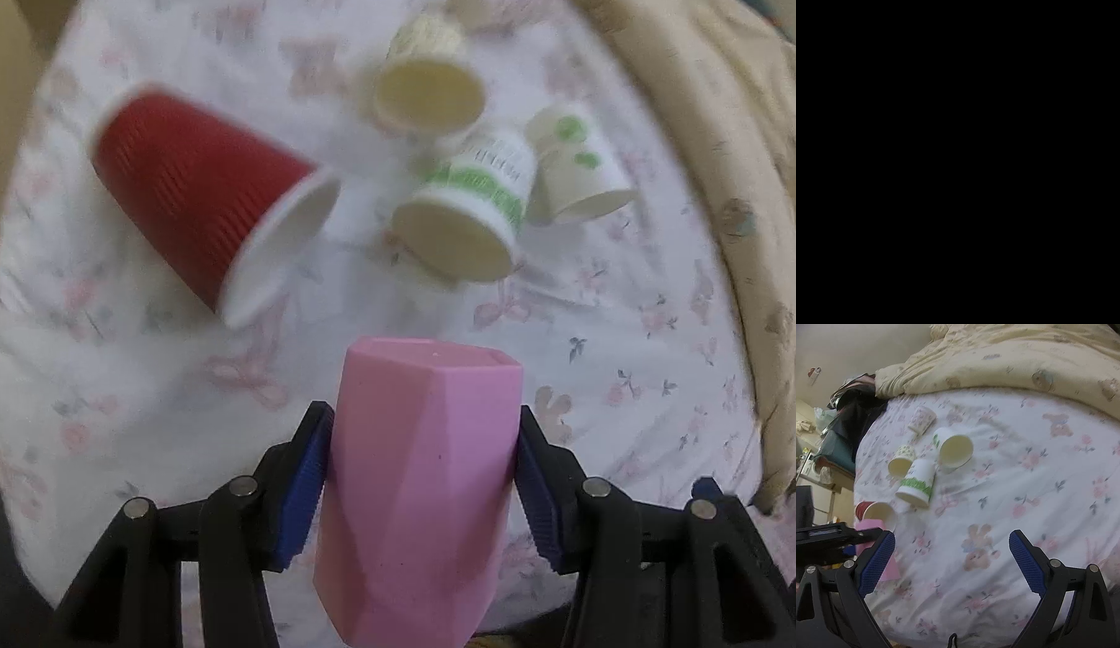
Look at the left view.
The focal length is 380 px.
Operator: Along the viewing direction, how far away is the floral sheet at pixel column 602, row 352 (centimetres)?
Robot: Roughly 27.8 centimetres from the viewpoint.
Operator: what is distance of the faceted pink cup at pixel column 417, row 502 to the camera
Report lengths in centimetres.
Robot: It's 9.4 centimetres away.
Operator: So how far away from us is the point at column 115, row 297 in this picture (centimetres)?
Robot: The depth is 17.1 centimetres.
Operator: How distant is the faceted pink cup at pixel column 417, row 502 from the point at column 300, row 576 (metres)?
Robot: Around 0.155 metres, point to point.
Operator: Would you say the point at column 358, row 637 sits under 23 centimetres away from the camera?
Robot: Yes
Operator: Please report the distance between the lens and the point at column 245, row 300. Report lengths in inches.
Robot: Looks like 7.1 inches.
